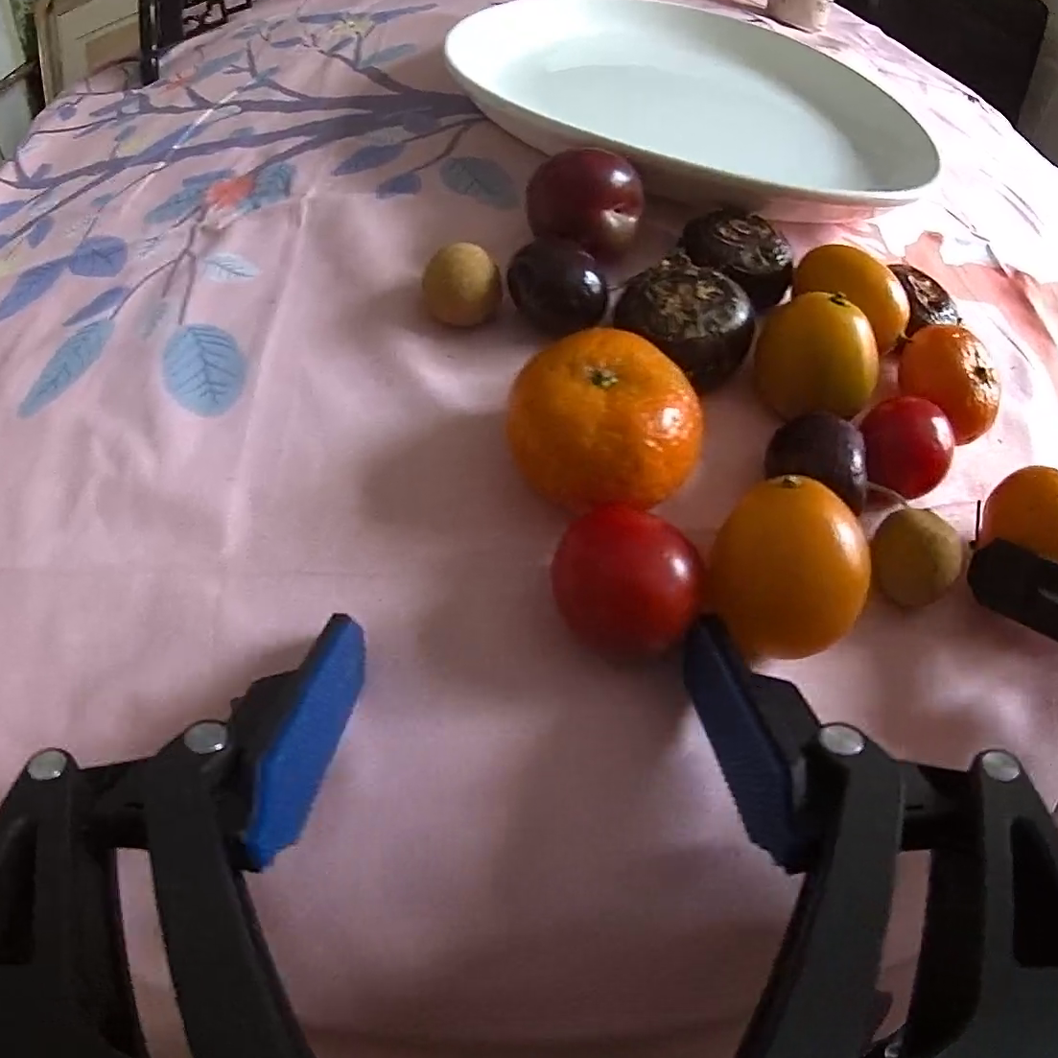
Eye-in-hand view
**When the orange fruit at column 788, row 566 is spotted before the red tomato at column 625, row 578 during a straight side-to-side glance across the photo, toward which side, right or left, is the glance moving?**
left

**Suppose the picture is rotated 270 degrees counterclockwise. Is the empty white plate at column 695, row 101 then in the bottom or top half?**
bottom

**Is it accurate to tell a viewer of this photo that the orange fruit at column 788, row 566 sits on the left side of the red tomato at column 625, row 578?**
no

